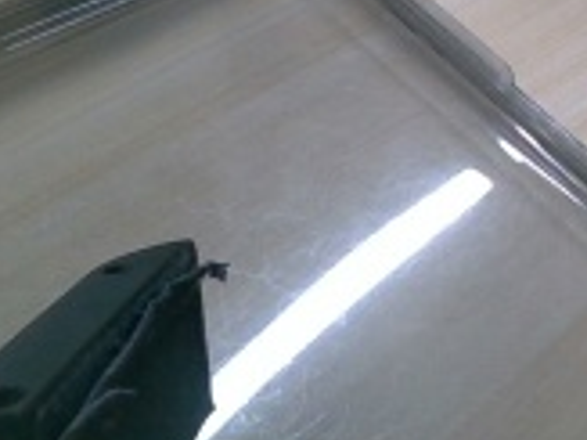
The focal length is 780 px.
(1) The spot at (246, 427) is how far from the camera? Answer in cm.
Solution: 13.4 centimetres
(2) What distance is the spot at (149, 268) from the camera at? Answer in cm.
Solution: 9.0 centimetres
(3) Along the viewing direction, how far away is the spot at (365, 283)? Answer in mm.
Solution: 150 millimetres
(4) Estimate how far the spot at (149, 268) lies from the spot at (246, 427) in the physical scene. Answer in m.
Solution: 0.053 metres
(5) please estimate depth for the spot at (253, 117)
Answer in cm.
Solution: 17.0 centimetres
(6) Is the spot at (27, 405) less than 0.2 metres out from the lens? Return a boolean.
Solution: true
